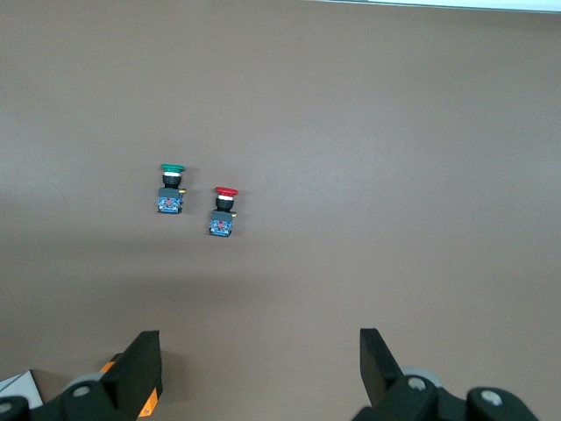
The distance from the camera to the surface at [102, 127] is 21.9 in.
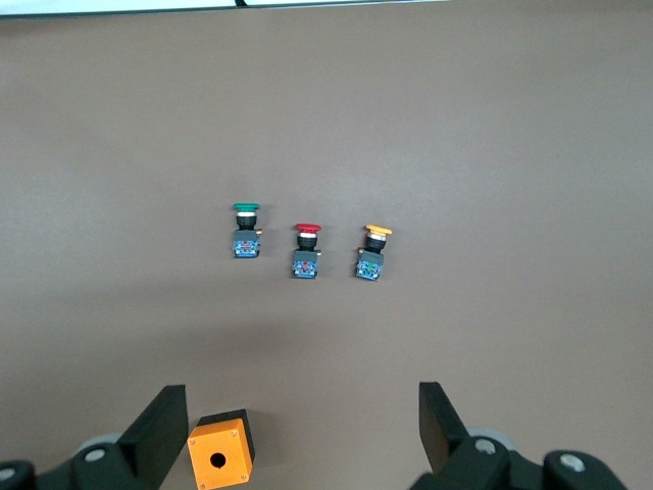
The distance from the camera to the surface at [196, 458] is 21.4 in.
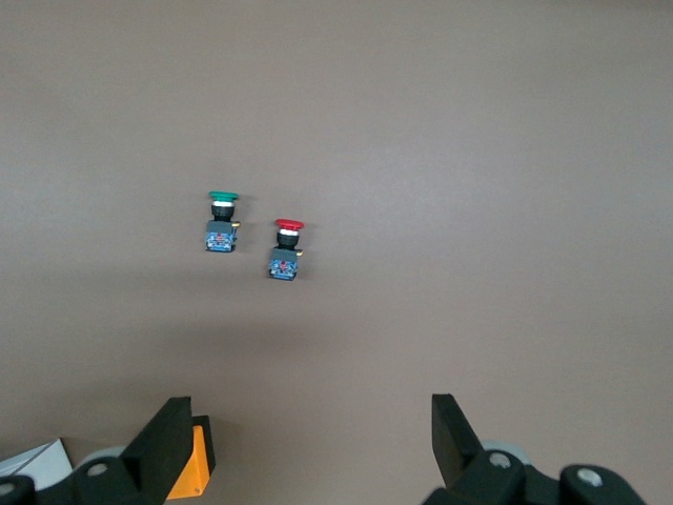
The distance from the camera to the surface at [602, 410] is 22.9 in.
